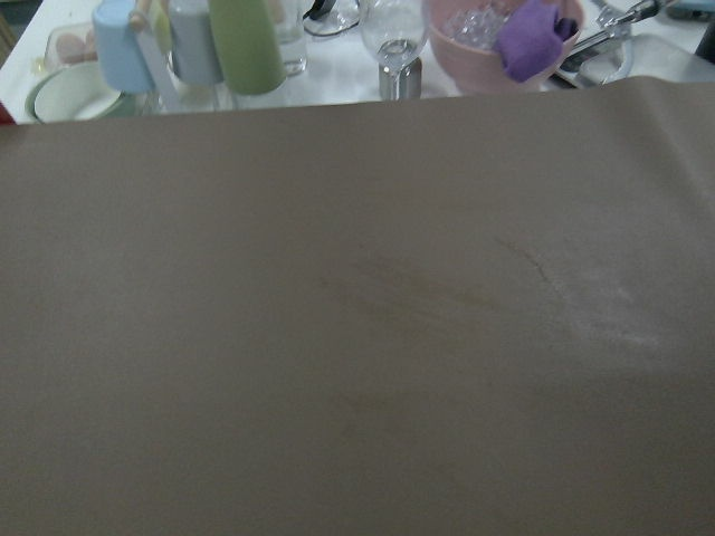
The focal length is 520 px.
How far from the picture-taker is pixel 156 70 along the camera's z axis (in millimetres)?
584

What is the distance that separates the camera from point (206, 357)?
1.262 ft

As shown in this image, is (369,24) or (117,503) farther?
(369,24)

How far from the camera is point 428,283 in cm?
41.2

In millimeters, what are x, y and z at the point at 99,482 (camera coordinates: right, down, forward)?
(-168, 138, 338)

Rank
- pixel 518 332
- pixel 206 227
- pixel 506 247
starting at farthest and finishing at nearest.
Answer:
pixel 206 227, pixel 506 247, pixel 518 332

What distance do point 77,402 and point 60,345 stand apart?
0.052m

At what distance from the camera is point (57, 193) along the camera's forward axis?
0.486 m

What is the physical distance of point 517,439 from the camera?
34.1 centimetres

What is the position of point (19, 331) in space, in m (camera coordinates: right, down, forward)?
(-0.264, 0.047, 0.404)

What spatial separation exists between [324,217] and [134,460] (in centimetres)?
23.7

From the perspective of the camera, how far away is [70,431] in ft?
1.174

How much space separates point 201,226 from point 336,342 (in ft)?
0.550

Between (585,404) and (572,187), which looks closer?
(585,404)

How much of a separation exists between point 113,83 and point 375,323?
1.470 feet

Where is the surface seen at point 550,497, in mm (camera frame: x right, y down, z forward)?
(119, 140, 320)

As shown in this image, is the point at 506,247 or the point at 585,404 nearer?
the point at 585,404

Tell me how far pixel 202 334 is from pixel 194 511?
126 millimetres

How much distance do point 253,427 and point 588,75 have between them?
1.955 ft

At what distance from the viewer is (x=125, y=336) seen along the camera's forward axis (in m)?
0.397

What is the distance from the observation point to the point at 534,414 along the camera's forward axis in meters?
0.349

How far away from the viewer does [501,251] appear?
425mm

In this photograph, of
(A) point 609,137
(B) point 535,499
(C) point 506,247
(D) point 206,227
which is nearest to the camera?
(B) point 535,499
